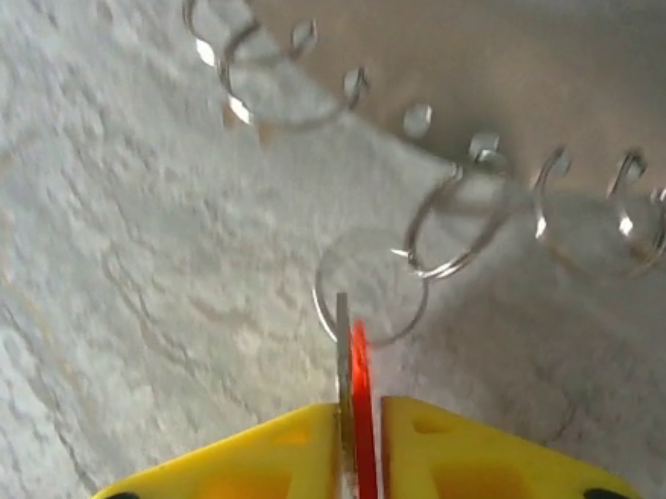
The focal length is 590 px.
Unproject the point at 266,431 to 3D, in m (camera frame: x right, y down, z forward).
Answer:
(-0.009, 0.025, 0.083)

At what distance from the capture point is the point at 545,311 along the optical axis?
9.9cm

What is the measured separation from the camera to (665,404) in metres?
0.097

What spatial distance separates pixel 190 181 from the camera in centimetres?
10.9

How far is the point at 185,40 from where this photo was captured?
0.348 feet

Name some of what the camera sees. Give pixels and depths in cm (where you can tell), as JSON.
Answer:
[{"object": "tabletop", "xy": [50, 219], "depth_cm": 11.5}, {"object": "keyring", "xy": [455, 229]}, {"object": "red-headed key", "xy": [358, 364]}]

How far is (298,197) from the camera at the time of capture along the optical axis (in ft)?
0.346

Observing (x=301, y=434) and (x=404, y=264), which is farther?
(x=404, y=264)

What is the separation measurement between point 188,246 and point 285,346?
2.6cm

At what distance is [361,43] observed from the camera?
9.8cm

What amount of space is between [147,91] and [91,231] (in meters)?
0.029

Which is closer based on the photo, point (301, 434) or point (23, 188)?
point (301, 434)

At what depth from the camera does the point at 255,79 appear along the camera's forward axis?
10.5cm

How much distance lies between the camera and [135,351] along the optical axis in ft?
0.377

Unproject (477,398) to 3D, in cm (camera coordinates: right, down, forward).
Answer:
(2.5, 2.6, 10.3)

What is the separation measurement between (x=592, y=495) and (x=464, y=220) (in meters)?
0.048

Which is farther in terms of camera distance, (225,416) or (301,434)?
(225,416)
